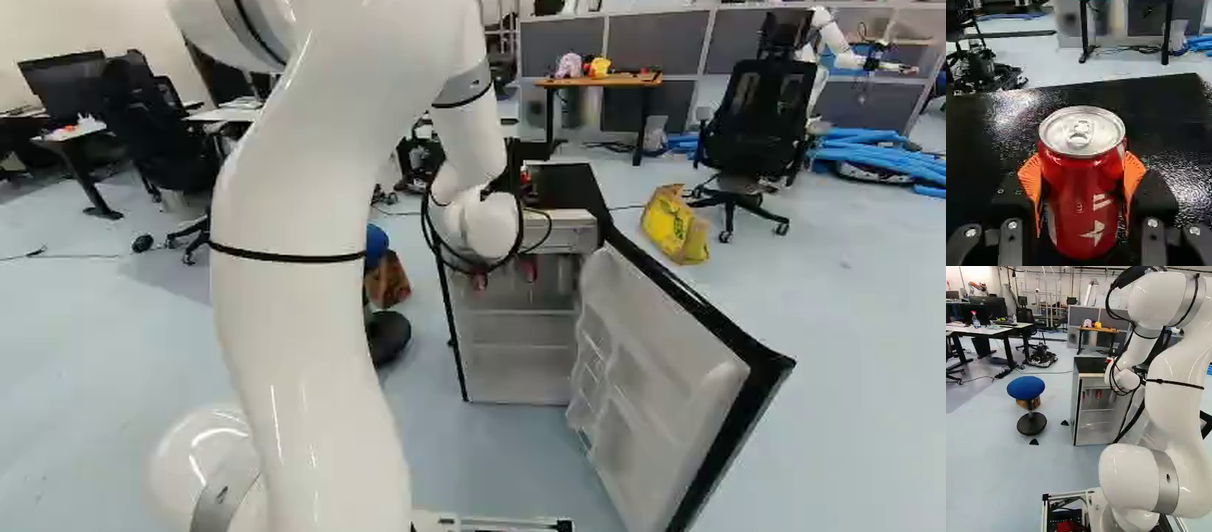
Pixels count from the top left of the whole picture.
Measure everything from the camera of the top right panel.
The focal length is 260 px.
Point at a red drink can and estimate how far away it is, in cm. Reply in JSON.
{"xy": [1086, 189], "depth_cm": 16.5}
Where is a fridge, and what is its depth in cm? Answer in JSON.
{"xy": [1211, 134], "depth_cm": 32.4}
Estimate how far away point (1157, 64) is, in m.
2.686
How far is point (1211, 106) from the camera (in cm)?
37.7
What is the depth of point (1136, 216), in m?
0.132
